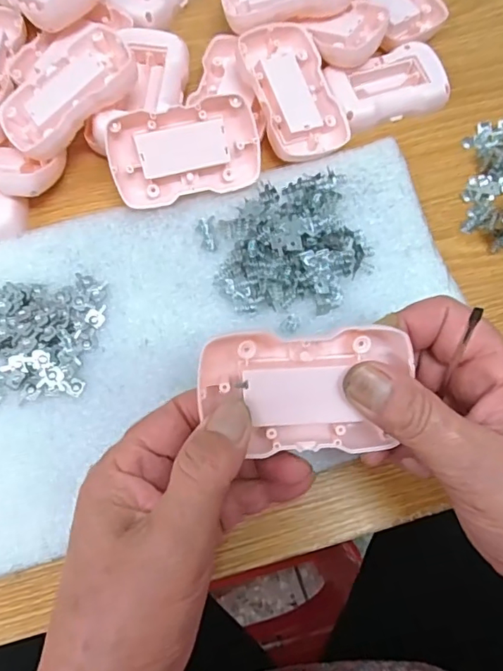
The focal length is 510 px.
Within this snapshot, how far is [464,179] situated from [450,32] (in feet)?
0.420

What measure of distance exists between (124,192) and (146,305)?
2.85 inches

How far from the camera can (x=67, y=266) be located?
0.307m

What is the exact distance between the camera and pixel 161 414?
22.3cm

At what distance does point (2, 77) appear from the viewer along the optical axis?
0.348 meters

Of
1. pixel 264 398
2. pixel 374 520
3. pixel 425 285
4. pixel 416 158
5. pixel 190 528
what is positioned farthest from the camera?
pixel 416 158

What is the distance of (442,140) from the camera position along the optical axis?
35.7 cm

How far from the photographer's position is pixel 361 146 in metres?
0.340

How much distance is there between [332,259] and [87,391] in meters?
0.159

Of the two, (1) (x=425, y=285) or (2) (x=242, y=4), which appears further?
(2) (x=242, y=4)

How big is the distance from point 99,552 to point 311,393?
0.333ft

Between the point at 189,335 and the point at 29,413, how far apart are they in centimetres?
9.7

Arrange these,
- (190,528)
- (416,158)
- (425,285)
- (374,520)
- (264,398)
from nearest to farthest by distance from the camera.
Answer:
(190,528), (264,398), (374,520), (425,285), (416,158)

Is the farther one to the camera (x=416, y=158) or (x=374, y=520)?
(x=416, y=158)

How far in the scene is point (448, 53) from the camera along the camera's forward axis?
0.379 m

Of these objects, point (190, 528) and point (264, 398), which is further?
point (264, 398)

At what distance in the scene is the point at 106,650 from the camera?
0.174m

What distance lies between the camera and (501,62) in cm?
38.4

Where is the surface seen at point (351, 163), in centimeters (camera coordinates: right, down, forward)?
(6.6, -11.3, 33.6)

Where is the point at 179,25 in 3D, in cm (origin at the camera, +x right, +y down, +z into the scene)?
(-5.4, -23.3, 38.4)

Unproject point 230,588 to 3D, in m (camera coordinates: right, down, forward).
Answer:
(-0.040, 0.473, 0.956)

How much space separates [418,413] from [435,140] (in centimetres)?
23.9

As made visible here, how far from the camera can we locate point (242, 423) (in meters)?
0.206
